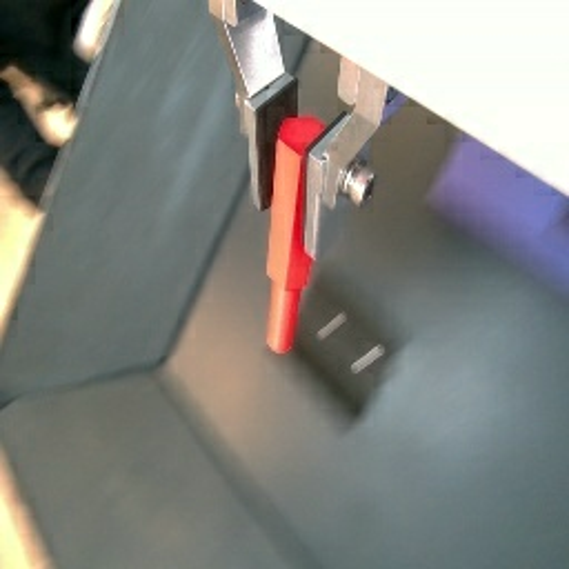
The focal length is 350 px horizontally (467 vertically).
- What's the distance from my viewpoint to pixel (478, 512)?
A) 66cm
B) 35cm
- B)
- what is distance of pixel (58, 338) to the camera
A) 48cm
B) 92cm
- A)
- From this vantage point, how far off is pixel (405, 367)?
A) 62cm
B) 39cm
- B)
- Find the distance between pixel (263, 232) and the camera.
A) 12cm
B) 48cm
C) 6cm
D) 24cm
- B)
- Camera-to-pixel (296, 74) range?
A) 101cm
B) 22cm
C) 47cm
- C)
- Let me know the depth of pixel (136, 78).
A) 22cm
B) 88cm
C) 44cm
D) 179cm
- C)
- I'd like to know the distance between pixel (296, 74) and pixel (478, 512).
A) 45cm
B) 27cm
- A)
